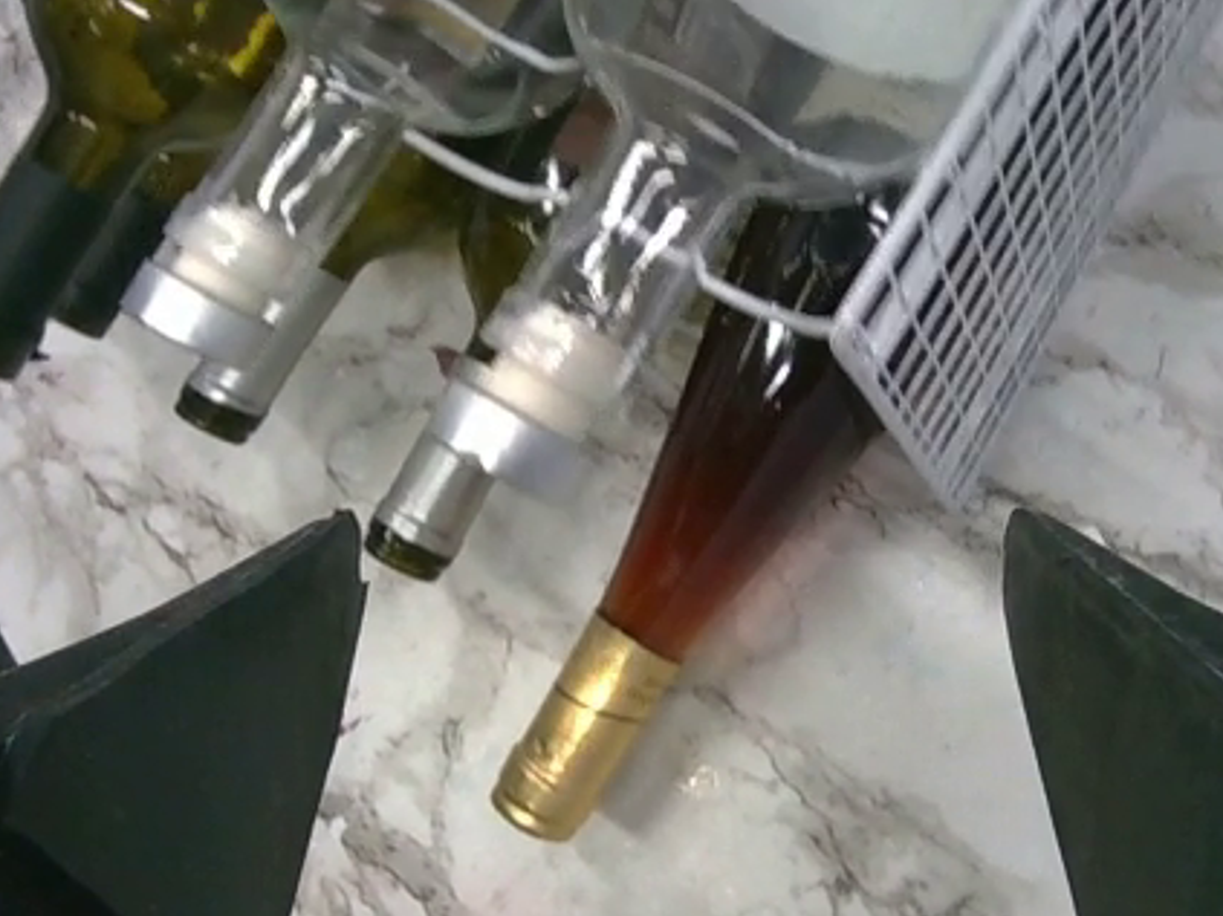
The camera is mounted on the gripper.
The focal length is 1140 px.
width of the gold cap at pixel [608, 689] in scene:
1.1 inches
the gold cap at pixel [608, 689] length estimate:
2.4 inches
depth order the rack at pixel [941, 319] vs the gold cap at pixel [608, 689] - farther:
the gold cap
